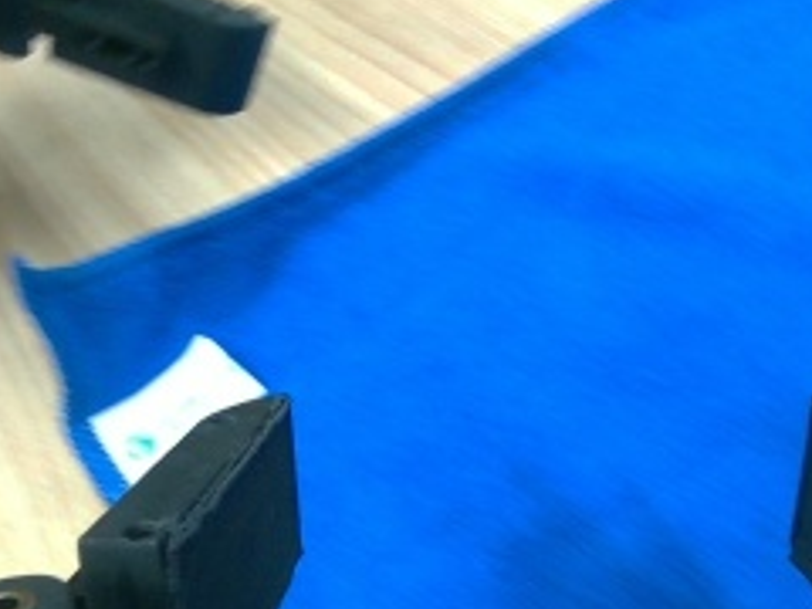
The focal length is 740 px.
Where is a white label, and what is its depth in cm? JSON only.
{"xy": [204, 384], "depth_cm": 17.9}
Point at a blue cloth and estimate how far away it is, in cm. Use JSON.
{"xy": [783, 194], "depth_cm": 18.5}
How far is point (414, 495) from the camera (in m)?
0.155
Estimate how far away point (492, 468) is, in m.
0.156
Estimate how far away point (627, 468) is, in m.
0.151
